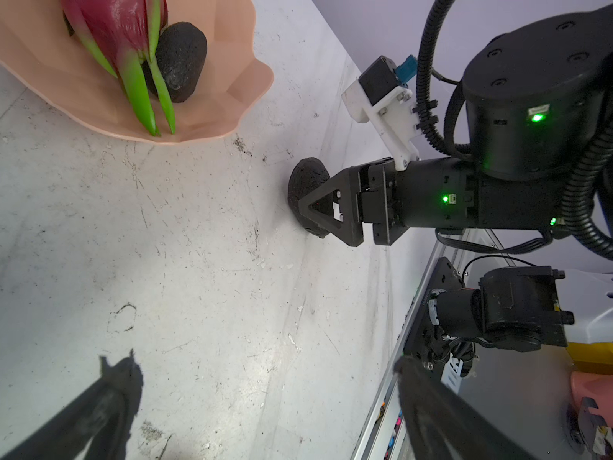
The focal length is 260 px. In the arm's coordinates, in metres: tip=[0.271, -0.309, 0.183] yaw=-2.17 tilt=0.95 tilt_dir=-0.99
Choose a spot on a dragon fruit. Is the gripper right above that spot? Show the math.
Dragon fruit: pixel (117, 27)
Where the gripper would land: (187, 353)
Gap right in the image ≈ -0.096 m
Gap up in the image ≈ 0.227 m
Image right, in the arm's axes = (cos(yaw), sin(yaw)) = (cos(-2.17), sin(-2.17)) = (-0.564, -0.826)
Image up, in the arm's axes = (-sin(yaw), cos(yaw)) = (0.826, -0.564)
Move = gap right × image right + gap up × image up = -0.096 × (-0.564, -0.826) + 0.227 × (0.826, -0.564) = (0.242, -0.049) m
Target = tip + move = (0.271, -0.309) + (0.242, -0.049) = (0.513, -0.358) m
Length of the move = √(0.242² + (-0.049)²) = 0.247 m
Lined up (within 0.02 m)? 0.247 ≥ 0.02, so no
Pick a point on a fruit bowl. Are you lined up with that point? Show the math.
Fruit bowl: pixel (18, 29)
Where the gripper would land: (187, 353)
Gap right in the image ≈ -0.164 m
Gap up in the image ≈ 0.221 m
Image right, in the arm's axes = (cos(yaw), sin(yaw)) = (cos(-2.17), sin(-2.17)) = (-0.564, -0.826)
Image up, in the arm's axes = (-sin(yaw), cos(yaw)) = (0.826, -0.564)
Move = gap right × image right + gap up × image up = -0.164 × (-0.564, -0.826) + 0.221 × (0.826, -0.564) = (0.275, 0.011) m
Target = tip + move = (0.271, -0.309) + (0.275, 0.011) = (0.546, -0.298) m
Length of the move = √(0.275² + 0.011²) = 0.275 m
Lined up (within 0.02 m)? 0.275 ≥ 0.02, so no
